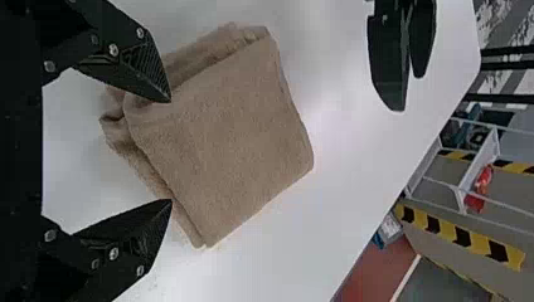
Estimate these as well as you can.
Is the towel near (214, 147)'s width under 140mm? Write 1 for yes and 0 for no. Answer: 0
